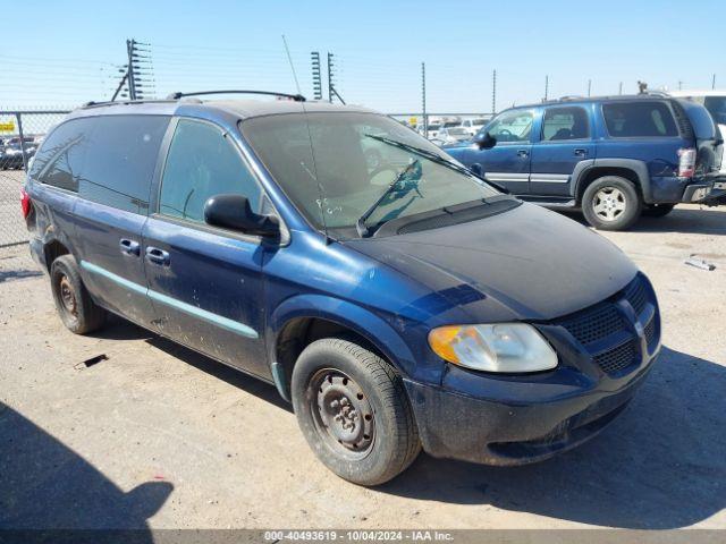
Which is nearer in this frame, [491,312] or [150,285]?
[491,312]

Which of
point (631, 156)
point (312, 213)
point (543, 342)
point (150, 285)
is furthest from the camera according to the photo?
point (631, 156)

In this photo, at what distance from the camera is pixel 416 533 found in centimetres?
258

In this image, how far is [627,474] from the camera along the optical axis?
291 centimetres

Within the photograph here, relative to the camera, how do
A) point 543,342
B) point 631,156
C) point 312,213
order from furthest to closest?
point 631,156 > point 312,213 > point 543,342

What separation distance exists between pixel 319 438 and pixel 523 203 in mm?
1973

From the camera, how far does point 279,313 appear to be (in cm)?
298

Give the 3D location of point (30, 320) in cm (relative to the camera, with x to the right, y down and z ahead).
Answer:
(-305, 44, 553)

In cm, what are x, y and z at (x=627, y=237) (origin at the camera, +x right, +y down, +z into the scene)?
(363, -47, 828)

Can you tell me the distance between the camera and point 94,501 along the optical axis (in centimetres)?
286

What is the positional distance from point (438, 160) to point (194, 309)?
1820 mm

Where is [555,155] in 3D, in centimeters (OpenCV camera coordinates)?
(287, -173, 902)

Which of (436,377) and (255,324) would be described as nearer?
(436,377)

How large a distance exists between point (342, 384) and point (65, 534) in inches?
54.2

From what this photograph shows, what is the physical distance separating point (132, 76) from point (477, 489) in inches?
419

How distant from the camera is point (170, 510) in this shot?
2793 millimetres

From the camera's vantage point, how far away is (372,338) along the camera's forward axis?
261 centimetres

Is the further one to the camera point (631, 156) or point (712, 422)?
point (631, 156)

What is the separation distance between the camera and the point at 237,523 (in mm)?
2697

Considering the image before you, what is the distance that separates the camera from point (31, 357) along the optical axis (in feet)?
15.2

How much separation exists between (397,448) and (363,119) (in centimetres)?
223

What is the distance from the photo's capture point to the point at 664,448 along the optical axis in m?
3.12

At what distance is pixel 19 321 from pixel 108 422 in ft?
8.31
